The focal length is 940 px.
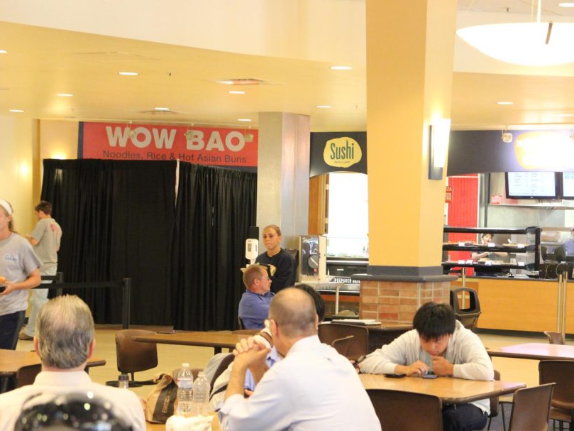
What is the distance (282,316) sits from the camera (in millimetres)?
3535

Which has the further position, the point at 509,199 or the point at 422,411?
the point at 509,199

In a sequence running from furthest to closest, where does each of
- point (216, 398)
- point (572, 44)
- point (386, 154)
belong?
point (386, 154)
point (572, 44)
point (216, 398)

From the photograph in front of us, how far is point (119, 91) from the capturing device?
38.6 ft

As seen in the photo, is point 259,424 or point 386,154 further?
point 386,154

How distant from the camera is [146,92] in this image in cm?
1180

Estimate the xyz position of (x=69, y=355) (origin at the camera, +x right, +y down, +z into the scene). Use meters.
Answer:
(-0.55, 0.36, 2.40)

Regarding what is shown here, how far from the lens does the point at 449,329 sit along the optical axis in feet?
17.6

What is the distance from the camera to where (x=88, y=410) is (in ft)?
5.94

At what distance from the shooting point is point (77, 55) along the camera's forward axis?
9190mm

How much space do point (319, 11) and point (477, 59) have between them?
5.97 feet

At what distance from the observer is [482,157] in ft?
49.5

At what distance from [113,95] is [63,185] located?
243 centimetres

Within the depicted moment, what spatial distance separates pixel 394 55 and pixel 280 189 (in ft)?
16.3

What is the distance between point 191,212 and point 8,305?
6.82m

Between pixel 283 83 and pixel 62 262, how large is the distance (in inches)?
198

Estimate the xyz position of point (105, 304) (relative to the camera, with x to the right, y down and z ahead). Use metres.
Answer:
(-2.68, 1.32, 13.89)

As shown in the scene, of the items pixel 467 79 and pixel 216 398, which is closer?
pixel 216 398

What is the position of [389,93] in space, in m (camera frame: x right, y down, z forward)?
(0.90, -1.07, 8.22)

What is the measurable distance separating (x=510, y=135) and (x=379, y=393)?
1095 cm

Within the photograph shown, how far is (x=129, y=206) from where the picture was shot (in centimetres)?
1381

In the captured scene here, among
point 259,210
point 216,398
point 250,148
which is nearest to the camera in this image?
point 216,398

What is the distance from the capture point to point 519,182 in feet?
54.5
